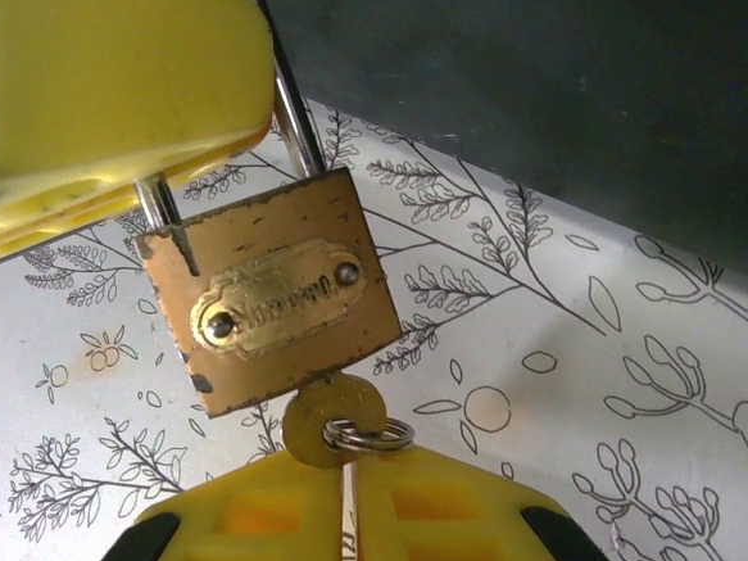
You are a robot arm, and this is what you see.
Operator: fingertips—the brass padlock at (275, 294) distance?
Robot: 44 mm.
